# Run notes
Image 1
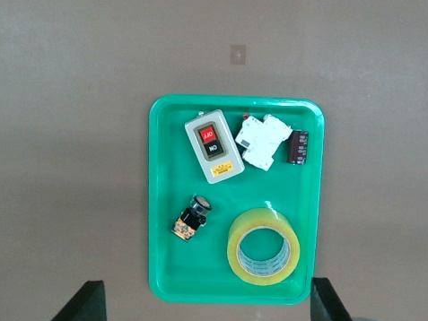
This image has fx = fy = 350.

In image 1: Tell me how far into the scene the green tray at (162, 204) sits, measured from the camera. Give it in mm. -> 553 millimeters
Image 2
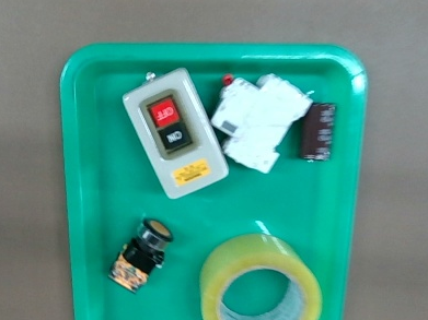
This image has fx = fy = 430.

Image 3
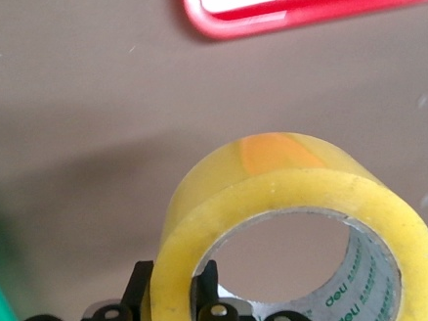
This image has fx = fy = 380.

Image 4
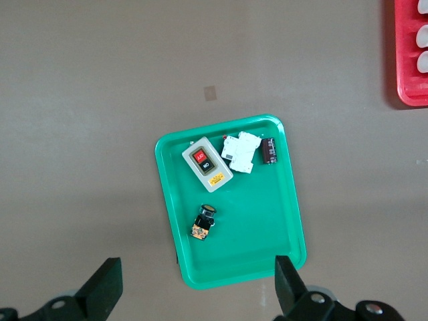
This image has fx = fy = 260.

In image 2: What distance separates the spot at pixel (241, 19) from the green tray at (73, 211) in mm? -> 228 millimeters
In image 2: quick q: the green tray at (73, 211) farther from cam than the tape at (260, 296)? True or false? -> False
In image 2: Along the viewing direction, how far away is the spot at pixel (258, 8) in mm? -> 391 millimeters
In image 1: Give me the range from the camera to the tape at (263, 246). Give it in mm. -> 576 millimeters
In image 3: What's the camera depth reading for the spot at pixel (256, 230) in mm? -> 425 millimeters
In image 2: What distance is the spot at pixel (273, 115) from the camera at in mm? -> 376 millimeters
